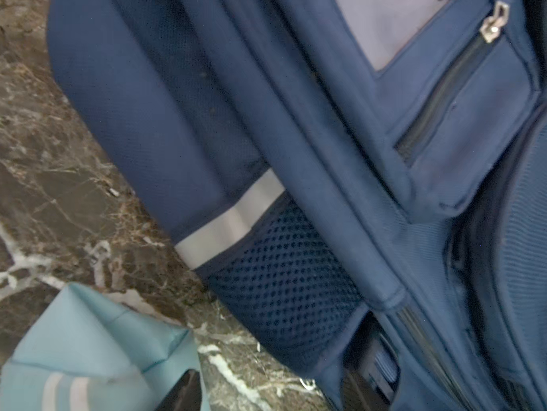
### Find the gripper-frame vertical offset from the pointing axis to the large navy-blue fabric backpack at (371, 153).
a) down by 69 millimeters b) up by 69 millimeters
b

### lateral offset of the large navy-blue fabric backpack from the gripper fingers?
a) right by 35 millimeters b) left by 35 millimeters
a

